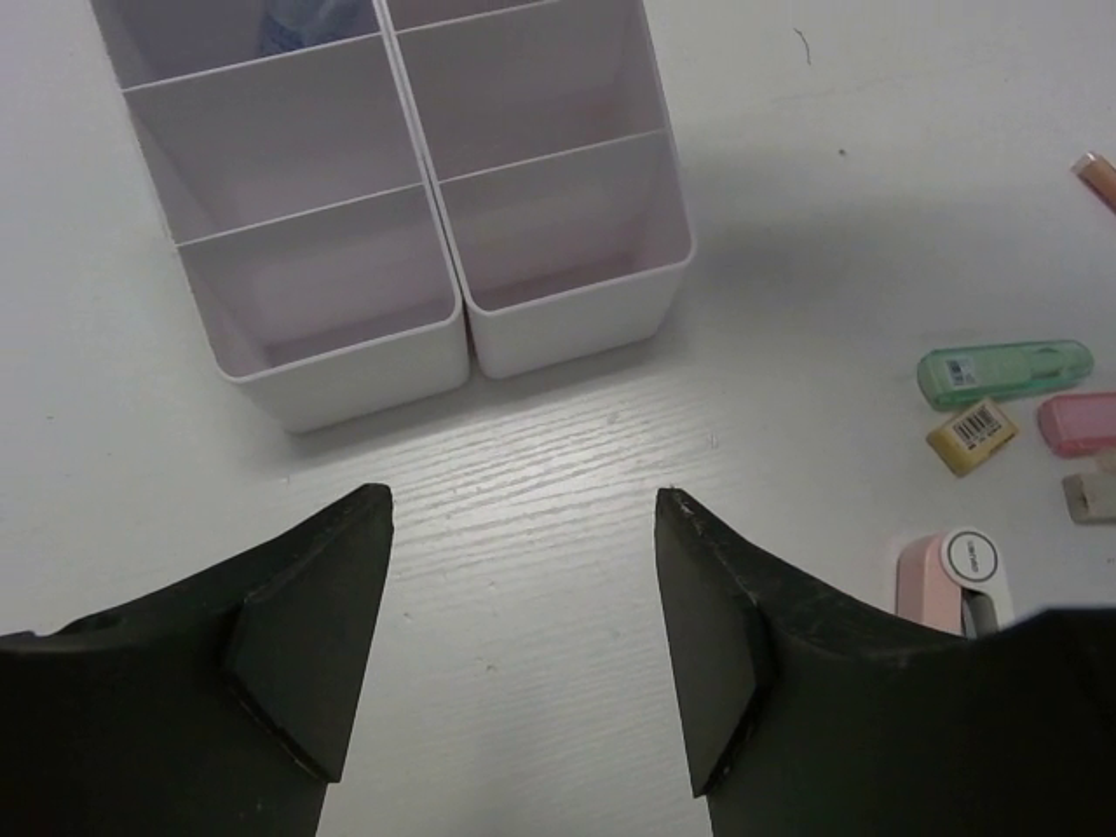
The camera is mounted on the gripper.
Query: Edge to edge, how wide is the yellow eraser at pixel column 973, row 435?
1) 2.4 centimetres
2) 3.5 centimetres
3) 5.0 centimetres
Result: 1
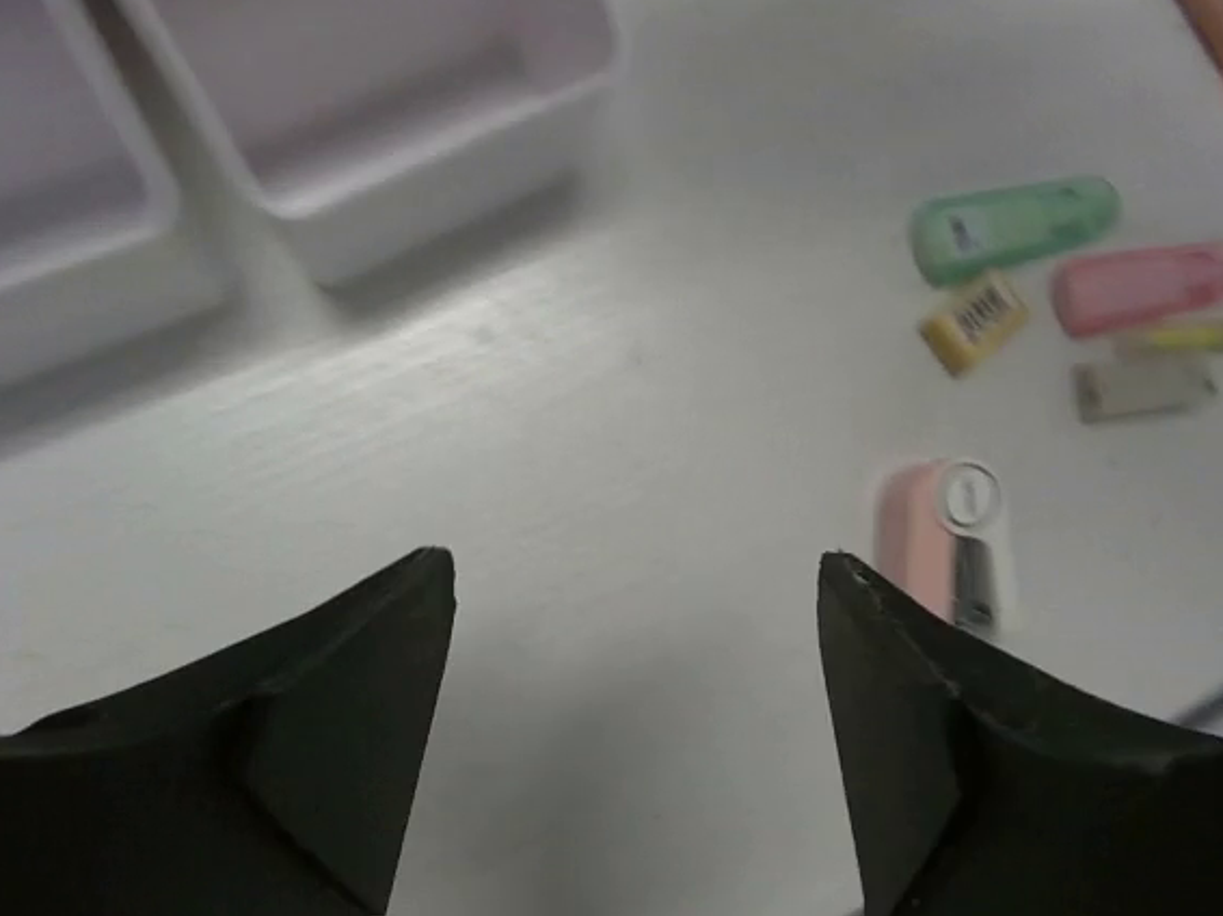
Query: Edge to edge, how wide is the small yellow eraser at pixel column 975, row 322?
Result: 2.3 centimetres
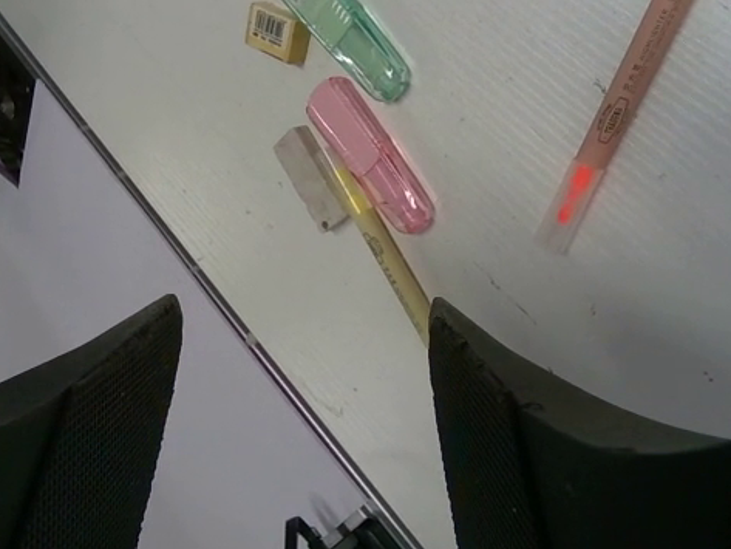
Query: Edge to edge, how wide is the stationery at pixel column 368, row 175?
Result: 2.5 centimetres
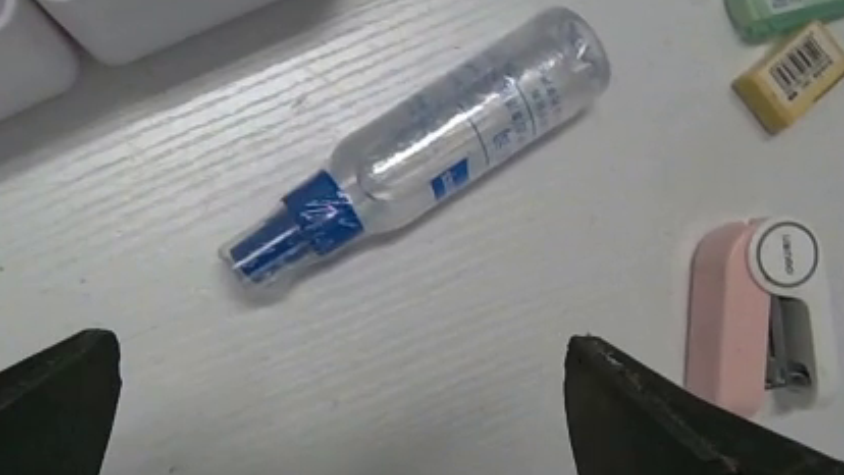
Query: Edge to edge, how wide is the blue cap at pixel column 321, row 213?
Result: 1.9 centimetres
